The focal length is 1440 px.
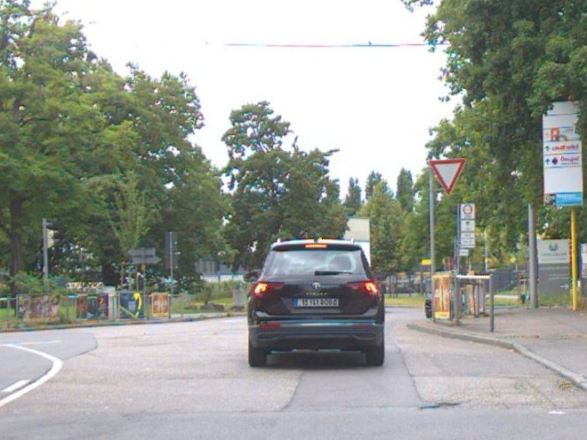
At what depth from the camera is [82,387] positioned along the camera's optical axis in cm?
1672

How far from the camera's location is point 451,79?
151 feet

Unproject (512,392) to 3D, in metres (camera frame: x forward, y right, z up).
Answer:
(14.98, 2.31, -1.73)

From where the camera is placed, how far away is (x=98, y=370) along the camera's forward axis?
1909 centimetres

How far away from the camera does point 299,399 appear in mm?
14763

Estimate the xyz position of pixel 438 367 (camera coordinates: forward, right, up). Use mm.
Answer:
(18345, 1873, -1806)

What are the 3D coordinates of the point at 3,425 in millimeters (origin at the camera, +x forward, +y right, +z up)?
(13199, -2603, -1766)

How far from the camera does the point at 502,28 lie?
123 ft

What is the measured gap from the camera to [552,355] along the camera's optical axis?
19.8 meters

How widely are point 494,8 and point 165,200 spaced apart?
3892cm

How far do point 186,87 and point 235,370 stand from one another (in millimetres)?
58718

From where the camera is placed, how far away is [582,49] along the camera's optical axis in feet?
103

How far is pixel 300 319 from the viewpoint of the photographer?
17994mm

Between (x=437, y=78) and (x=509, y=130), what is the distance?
20.2 feet

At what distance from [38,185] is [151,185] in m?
18.6

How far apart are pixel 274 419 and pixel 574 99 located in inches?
931

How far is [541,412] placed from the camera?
13.1 metres

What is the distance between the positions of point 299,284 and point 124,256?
174 feet
